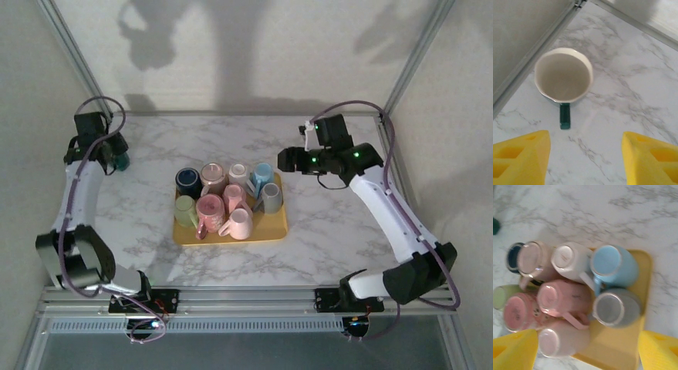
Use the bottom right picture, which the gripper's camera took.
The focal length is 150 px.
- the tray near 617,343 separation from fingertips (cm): 26.4
